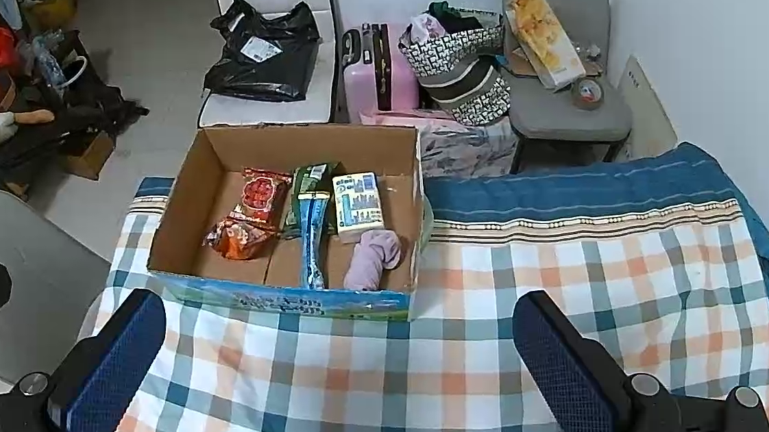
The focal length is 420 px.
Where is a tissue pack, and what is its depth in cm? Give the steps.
Position in the image: (357, 203)
Endpoints: (335, 210), (381, 202)
Apparent span = √((381 − 335)² + (210 − 202)²) = 47 px
Physical span ≈ 6.5 cm
Distance = focal length × physical span ÷ apparent span = 420 × 6.5 ÷ 47 = 58.1 cm
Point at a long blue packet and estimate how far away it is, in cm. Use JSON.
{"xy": [312, 238], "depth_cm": 57.5}
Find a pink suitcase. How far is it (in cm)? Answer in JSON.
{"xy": [375, 73], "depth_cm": 124.2}
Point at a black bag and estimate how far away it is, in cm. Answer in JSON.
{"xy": [266, 49], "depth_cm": 133.6}
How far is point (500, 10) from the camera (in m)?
1.30
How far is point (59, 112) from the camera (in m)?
1.65
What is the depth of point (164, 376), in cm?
49.6
